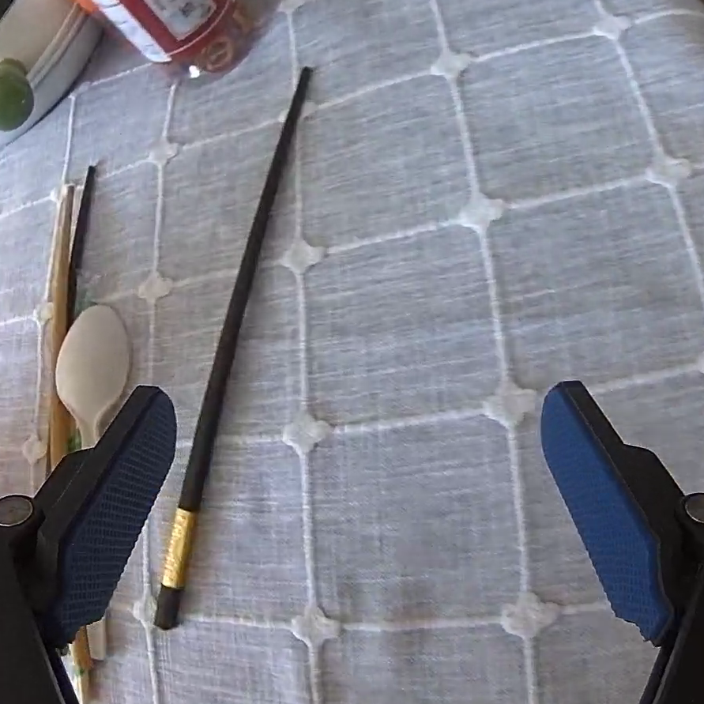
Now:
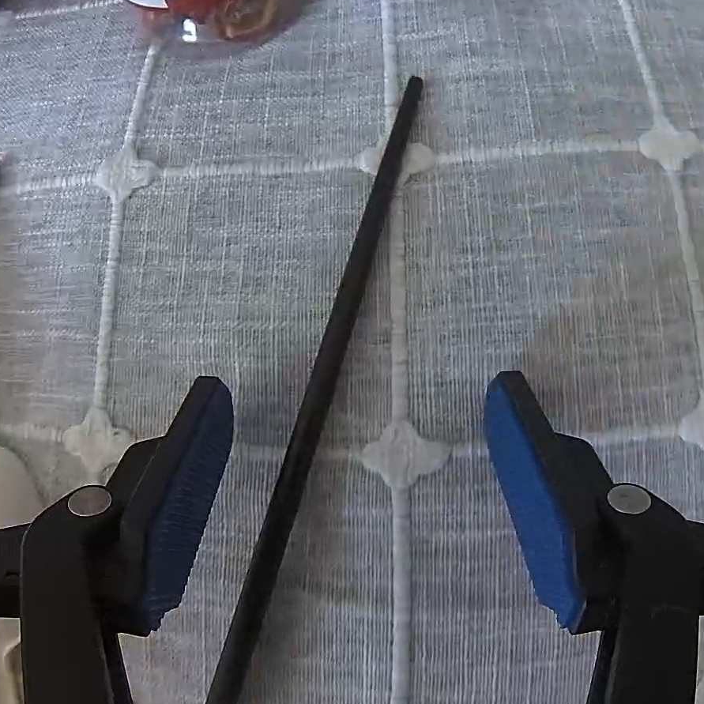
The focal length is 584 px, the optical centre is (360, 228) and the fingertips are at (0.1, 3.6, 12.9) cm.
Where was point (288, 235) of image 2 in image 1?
[246, 161]
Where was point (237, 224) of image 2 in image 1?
[221, 163]
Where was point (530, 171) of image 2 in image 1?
[367, 100]
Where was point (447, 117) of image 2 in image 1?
[324, 84]
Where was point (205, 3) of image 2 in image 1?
[190, 54]
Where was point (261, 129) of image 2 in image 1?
[231, 113]
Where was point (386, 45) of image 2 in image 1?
[293, 53]
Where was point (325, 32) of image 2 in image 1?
[263, 55]
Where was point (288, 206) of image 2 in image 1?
[246, 148]
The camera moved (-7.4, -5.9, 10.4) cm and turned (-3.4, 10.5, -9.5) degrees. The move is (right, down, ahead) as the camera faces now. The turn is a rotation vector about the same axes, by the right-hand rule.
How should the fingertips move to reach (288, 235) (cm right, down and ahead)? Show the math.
Same point in image 1: (246, 161)
Lens distortion: small
With the camera's turn undone = (246, 161) rotated by (3.4, -10.5, 9.5) degrees = (145, 93)
Disparity in x = 145 - 288 = -143 px
Pixels from centre = 145 - 360 = -215 px
Depth = (focal length * move right - pixels from centre * move ahead) / disparity = (584 * (-7.4) - (-215) * 10.4) / (-143) = (-4321.6 - (-2236)) / (-143) = -2085.6 / (-143) = 14.6 cm
Right of the camera = (x - centre x) * depth / focal length = (288 - 360) * 14.6 / 584 = -1.8 cm
Down from the camera = (y - centre y) * depth / focal length = (235 - 228) * 14.6 / 584 = 0.2 cm
Offset = (right, down, depth) - fingertips = (-1.8, 0.2, 14.6) - (0.1, 3.6, 12.9) = (-1.9, -3.4, 1.7) cm
Between the fingers? no
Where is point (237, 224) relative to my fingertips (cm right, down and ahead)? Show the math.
Same point in image 1: (221, 163)
Lens distortion: small
With the camera's turn undone = (221, 163) rotated by (3.4, -10.5, 9.5) degrees = (117, 89)
Disparity in y = 89 - 224 = -135 px
Pixels from centre = 89 - 228 = -139 px
Depth = (focal length * move down - pixels from centre * move ahead) / disparity = (584 * (-5.9) - (-139) * 10.4) / (-135) = (-3445.6 - (-1445.6)) / (-135) = -2000 / (-135) = 14.8 cm
Right of the camera = (x - centre x) * depth / focal length = (237 - 360) * 14.8 / 584 = -3.1 cm
Down from the camera = (y - centre y) * depth / focal length = (224 - 228) * 14.8 / 584 = -0.1 cm
Offset = (right, down, depth) - fingertips = (-3.1, -0.1, 14.8) - (0.1, 3.6, 12.9) = (-3.2, -3.7, 1.9) cm
Between the fingers? no
